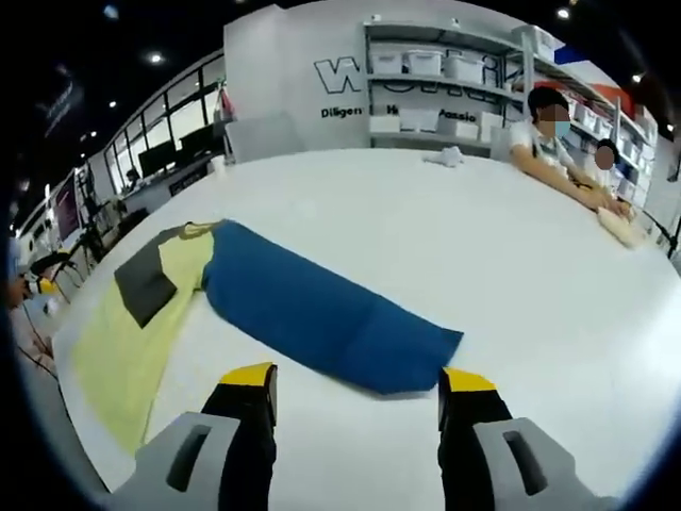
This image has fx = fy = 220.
> Relative to the camera, is pixel (369, 459) nearer than pixel (439, 109)? Answer yes or no.
Yes
> From this vantage point, how far off is pixel (210, 357)? Answer in metres. Just the number.
0.180
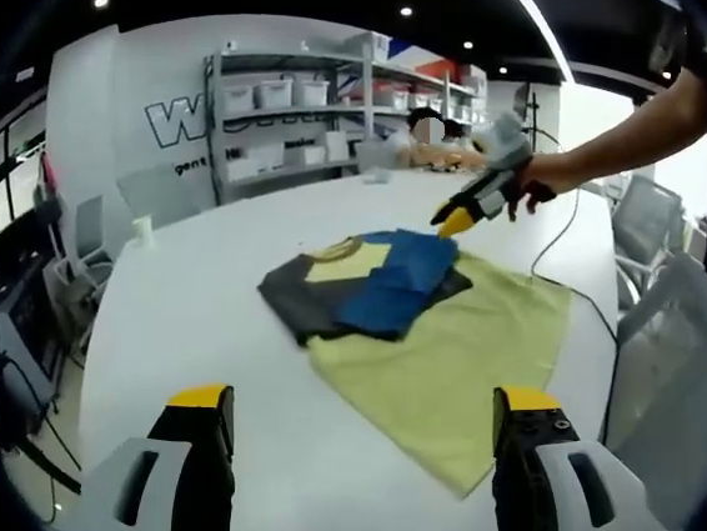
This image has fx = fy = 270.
> Relative to the camera, is pixel (479, 399) nearer than pixel (557, 165)? Answer yes or no.
Yes
> From this vantage point, how far off is pixel (239, 98)? Answer in metres. Just the number.
1.669
